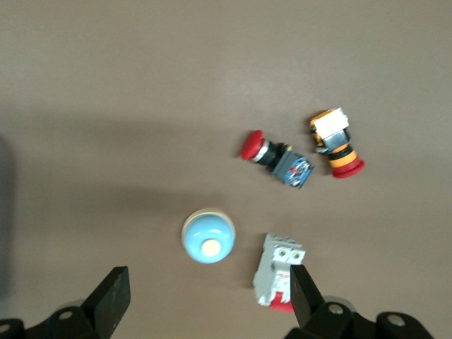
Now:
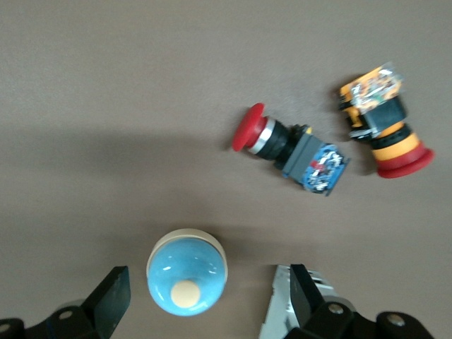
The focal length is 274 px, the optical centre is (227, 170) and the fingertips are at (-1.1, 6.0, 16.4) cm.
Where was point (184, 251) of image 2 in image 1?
[208, 223]
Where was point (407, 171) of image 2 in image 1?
[348, 174]
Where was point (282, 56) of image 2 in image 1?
[274, 97]
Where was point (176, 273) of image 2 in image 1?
[203, 237]
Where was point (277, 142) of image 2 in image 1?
[270, 155]
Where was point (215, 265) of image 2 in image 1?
[227, 232]
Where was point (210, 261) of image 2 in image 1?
[225, 230]
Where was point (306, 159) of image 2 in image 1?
[287, 166]
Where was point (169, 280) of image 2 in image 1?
[199, 241]
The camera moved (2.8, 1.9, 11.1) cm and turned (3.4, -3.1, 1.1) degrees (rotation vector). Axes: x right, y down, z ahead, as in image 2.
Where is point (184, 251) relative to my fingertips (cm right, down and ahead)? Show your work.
In image 1: (208, 223)
Lens distortion: small
With the camera's turn undone = (208, 223) rotated by (-3.4, 3.1, -1.1) degrees = (224, 240)
Shift in x = 224 − 184 = 40 px
Pixels from centre = 224 − 227 = -3 px
Depth = (focal length × move right − pixels from centre × move ahead) ÷ shift = (274 × 2.8 − (-3) × 11.1) ÷ 40 = (767.2 − (-33.3)) ÷ 40 = 800.5 ÷ 40 = 20.0 cm
Right of the camera = (x − centre x) × depth ÷ focal length = (184 − 227) × 20.0 ÷ 274 = -3.1 cm
Down from the camera = (y − centre y) × depth ÷ focal length = (251 − 170) × 20.0 ÷ 274 = 5.9 cm
From the fingertips = (right, down, depth) − fingertips = (-3.1, 5.9, 20.0) − (-1.1, 6.0, 16.4) = (-2.0, -0.1, 3.6) cm
Between the fingers? no
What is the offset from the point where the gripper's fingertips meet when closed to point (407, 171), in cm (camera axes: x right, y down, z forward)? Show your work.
In image 1: (348, 174)
Lens distortion: small
With the camera's turn undone = (348, 174) rotated by (-3.4, 3.1, -1.1) degrees = (367, 188)
Shift in x = 367 − 407 = -40 px
Pixels from centre = 367 − 227 = 140 px
Depth = (focal length × move right − pixels from centre × move ahead) ÷ shift = (274 × 2.8 − 140 × 11.1) ÷ (-40) = (767.2 − 1554) ÷ (-40) = -786.8 ÷ (-40) = 19.7 cm
Right of the camera = (x − centre x) × depth ÷ focal length = (407 − 227) × 19.7 ÷ 274 = 12.9 cm
Down from the camera = (y − centre y) × depth ÷ focal length = (171 − 170) × 19.7 ÷ 274 = 0.1 cm
From the fingertips = (right, down, depth) − fingertips = (12.9, 0.1, 19.7) − (-1.1, 6.0, 16.4) = (14.0, -5.9, 3.3) cm
Between the fingers? no
